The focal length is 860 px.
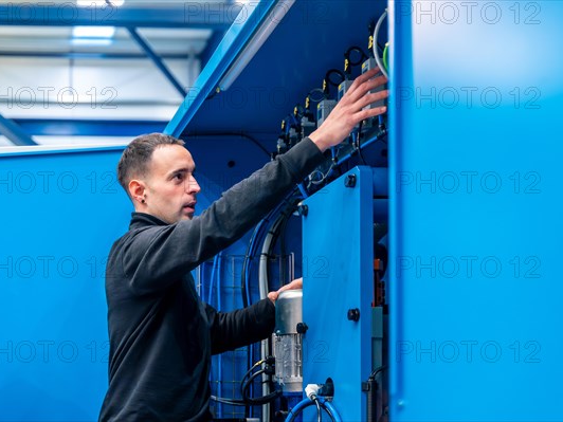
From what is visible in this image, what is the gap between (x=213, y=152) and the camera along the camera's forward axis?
11.7 ft

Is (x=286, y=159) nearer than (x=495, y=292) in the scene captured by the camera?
No

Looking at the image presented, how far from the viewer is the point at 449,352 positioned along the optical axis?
1.39 metres

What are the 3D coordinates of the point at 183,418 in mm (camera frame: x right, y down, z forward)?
(-237, 501, 2084)

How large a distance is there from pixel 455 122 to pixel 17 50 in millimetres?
9109

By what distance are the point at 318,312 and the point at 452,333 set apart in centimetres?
70

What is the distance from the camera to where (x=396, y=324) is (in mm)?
1443

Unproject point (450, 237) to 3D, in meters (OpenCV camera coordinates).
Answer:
(0.28, 0.04, 1.42)

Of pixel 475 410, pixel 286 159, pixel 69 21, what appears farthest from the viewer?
pixel 69 21

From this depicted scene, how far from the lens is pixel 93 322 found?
10.5 feet

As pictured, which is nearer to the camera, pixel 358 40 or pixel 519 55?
pixel 519 55

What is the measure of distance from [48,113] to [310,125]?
746 cm

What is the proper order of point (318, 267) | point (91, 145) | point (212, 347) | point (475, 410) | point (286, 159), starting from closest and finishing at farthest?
point (475, 410) → point (286, 159) → point (318, 267) → point (212, 347) → point (91, 145)

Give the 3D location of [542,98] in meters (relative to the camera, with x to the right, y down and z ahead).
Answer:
(0.44, -0.19, 1.44)

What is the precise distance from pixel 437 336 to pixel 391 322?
0.09 m

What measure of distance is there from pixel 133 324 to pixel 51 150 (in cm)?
133

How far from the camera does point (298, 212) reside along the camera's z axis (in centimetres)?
229

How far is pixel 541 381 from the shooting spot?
1399 mm

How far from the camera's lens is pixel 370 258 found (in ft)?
5.70

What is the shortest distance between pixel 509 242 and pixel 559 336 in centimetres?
17

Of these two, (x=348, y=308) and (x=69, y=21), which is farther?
(x=69, y=21)

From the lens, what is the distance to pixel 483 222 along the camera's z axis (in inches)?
56.0

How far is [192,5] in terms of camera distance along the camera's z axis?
21.3 feet
